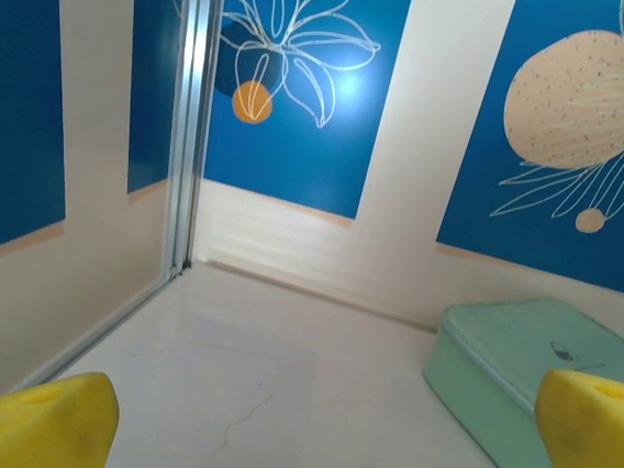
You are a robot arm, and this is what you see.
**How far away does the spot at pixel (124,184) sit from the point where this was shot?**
21.7 inches from the camera.

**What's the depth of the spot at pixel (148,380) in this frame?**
Maybe 17.7 inches.

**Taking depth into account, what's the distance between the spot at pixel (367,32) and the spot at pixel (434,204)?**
About 9.9 inches.

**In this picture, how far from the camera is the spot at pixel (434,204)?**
Roughly 24.4 inches from the viewpoint.

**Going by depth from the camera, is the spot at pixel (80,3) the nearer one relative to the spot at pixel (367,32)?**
yep

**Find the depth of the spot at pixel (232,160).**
The camera is 26.2 inches from the spot at pixel (232,160).

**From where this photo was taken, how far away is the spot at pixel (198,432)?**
About 15.9 inches from the camera.

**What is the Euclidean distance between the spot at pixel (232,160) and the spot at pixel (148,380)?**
It comes to 13.6 inches.

